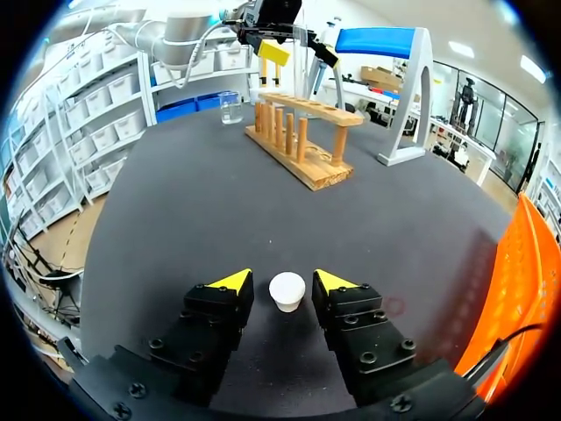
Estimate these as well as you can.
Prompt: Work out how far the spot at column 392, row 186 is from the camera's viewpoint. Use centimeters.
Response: 22.7 cm

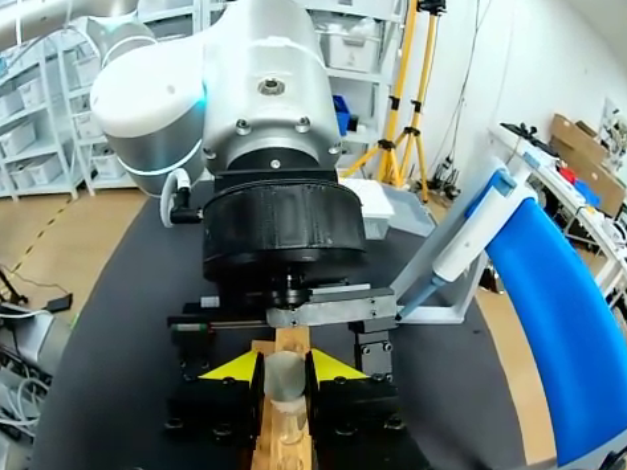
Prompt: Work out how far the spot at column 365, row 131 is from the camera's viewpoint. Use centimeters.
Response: 178.6 cm

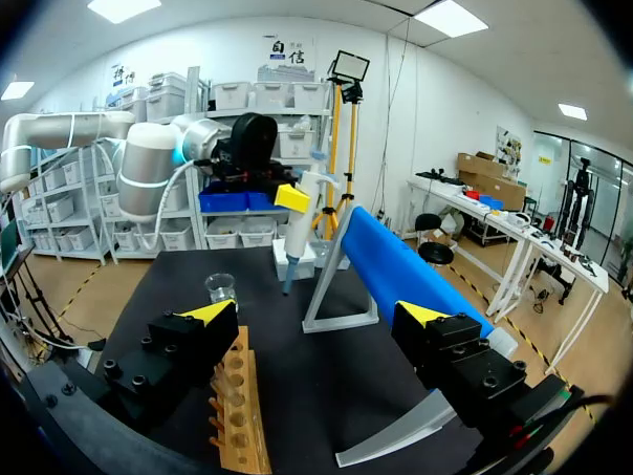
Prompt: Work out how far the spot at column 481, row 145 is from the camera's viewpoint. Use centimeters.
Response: 268.1 cm

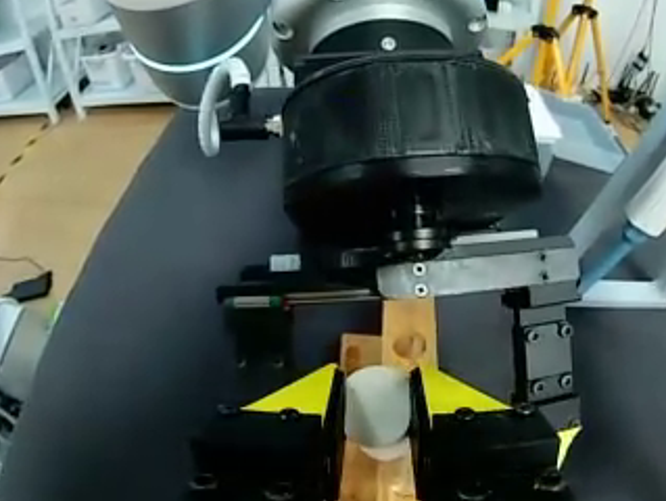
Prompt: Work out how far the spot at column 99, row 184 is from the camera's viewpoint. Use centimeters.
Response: 176.5 cm

